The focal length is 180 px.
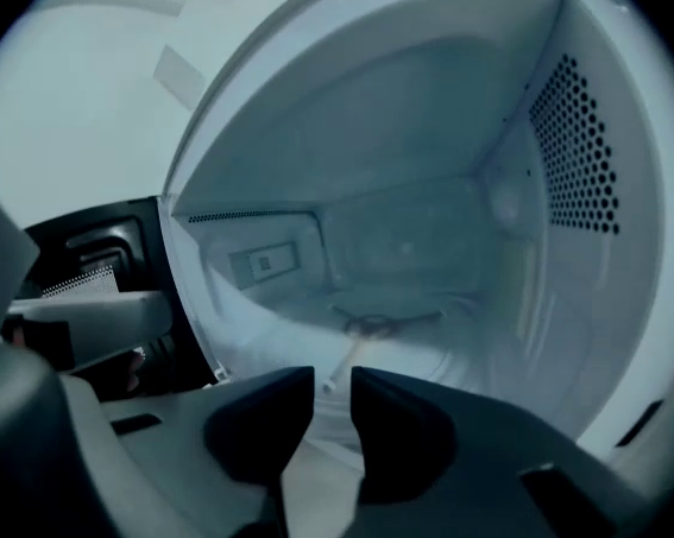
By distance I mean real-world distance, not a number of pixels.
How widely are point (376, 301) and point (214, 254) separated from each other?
0.24 metres

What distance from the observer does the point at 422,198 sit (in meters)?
0.26

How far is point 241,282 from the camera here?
9.41 inches

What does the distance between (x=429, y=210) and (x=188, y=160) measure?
11.78 inches

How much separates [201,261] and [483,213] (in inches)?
14.64

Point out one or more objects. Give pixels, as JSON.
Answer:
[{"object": "clear glass turntable plate", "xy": [445, 360]}]

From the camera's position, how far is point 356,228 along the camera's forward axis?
1.119 feet

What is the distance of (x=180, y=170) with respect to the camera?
0.328ft

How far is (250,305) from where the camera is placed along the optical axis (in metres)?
0.24

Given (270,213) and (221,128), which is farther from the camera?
(270,213)

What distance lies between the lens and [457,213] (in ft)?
0.79

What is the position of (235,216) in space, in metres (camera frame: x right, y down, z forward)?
(-0.134, -0.072, 0.217)

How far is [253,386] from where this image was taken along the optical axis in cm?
6.3

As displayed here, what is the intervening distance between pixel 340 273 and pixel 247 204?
0.23m

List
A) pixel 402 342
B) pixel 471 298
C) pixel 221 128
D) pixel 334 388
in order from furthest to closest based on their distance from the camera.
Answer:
pixel 471 298 → pixel 402 342 → pixel 334 388 → pixel 221 128

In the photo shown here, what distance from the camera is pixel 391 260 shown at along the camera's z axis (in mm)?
320

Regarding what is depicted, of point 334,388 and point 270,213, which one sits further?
point 270,213

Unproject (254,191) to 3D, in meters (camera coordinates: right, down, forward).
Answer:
(-0.084, -0.081, 0.169)
